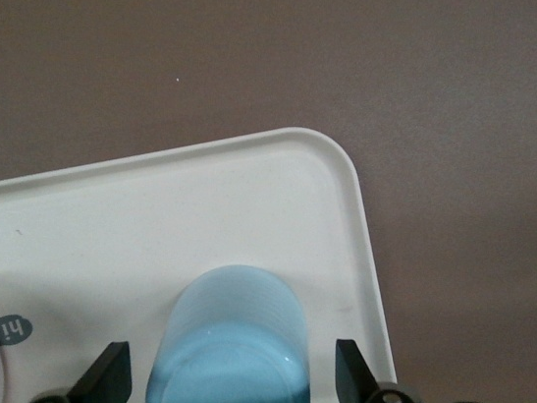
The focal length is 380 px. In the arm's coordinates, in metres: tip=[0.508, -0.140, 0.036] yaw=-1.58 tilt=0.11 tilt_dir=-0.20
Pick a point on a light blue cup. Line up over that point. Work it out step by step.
Light blue cup: at (230, 374)
Where the gripper would land: (234, 350)
Offset right in the image ≈ 0.001 m
Offset up in the image ≈ 0.008 m (measured parallel to the ground, though from here the point appears below the landing spot)
Image right, in the arm's axes = (cos(yaw), sin(yaw)) = (cos(-1.58), sin(-1.58)) = (-0.009, -1.000)
Image up, in the arm's axes = (-sin(yaw), cos(yaw)) = (1.000, -0.009)
Move = offset right × image right + offset up × image up = 0.001 × (-0.009, -1.000) + 0.008 × (1.000, -0.009) = (0.008, -0.001) m
New position = tip + move = (0.508, -0.140) + (0.008, -0.001) = (0.516, -0.141) m
Length of the move = √(0.008² + (-0.001)²) = 0.008 m
Lined up before moving (within 0.02 m)? 0.008 < 0.02, so yes
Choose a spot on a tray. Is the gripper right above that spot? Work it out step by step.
Tray: at (83, 254)
Where the gripper would land: (234, 350)
Offset right in the image ≈ -0.083 m
Offset up in the image ≈ 0.039 m
Image right, in the arm's axes = (cos(yaw), sin(yaw)) = (cos(-1.58), sin(-1.58)) = (-0.009, -1.000)
Image up, in the arm's axes = (-sin(yaw), cos(yaw)) = (1.000, -0.009)
Move = offset right × image right + offset up × image up = -0.083 × (-0.009, -1.000) + 0.039 × (1.000, -0.009) = (0.040, 0.083) m
New position = tip + move = (0.508, -0.140) + (0.040, 0.083) = (0.548, -0.057) m
Length of the move = √(0.040² + 0.083²) = 0.092 m
Lined up (within 0.02 m)? 0.092 ≥ 0.02, so no
